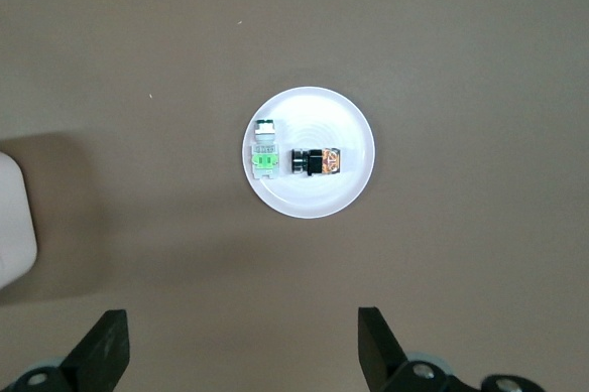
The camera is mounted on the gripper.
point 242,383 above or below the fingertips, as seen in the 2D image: below
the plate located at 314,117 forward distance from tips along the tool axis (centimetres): 40
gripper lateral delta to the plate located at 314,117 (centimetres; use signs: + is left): -8
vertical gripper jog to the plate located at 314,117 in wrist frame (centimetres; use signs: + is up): +9
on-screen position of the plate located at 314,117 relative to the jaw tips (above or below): above
